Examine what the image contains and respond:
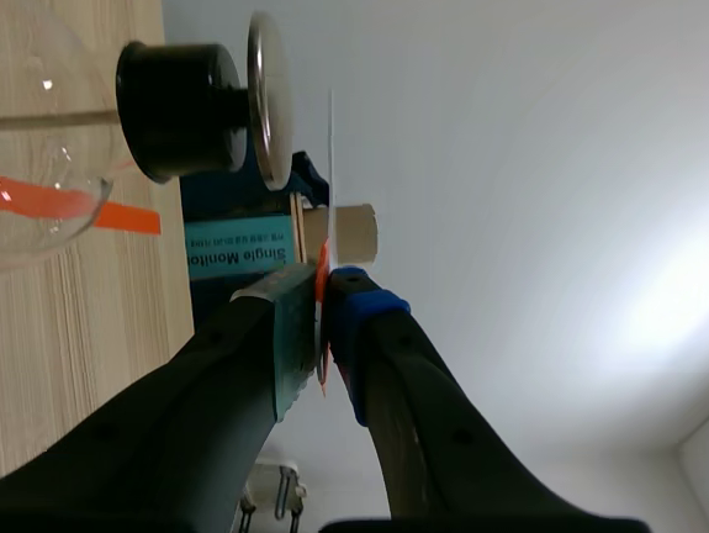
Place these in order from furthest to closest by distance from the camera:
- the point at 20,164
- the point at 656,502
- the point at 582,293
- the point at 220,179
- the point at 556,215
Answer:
the point at 656,502
the point at 582,293
the point at 556,215
the point at 220,179
the point at 20,164

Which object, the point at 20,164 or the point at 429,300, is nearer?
the point at 20,164

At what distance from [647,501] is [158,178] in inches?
105.92

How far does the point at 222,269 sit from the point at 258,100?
18.58 inches

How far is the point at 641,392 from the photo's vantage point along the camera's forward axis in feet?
5.884

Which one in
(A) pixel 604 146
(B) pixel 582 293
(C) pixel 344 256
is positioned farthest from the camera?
(B) pixel 582 293

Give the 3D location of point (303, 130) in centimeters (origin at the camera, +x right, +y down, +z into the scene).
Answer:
(-10.2, -27.5, 97.9)

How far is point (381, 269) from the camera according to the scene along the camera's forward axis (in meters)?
1.277

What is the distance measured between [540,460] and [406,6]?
2.157 m

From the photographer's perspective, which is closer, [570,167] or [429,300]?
[570,167]

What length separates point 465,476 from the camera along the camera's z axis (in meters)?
0.060

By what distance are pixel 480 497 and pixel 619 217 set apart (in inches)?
50.34

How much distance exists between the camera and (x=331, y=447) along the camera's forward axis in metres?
2.080

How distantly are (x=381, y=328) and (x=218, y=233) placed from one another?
19.82 inches

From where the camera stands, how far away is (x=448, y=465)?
2.41 inches

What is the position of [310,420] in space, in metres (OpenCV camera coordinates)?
(-0.173, 0.602, 1.888)

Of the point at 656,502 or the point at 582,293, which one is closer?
the point at 582,293

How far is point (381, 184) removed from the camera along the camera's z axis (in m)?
1.080

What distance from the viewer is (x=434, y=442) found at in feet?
0.214

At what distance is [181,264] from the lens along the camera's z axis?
19.09 inches

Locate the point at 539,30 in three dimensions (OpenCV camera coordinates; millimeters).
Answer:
(330, -422, 846)

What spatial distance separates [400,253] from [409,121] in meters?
0.370

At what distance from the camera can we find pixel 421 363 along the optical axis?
0.083 meters
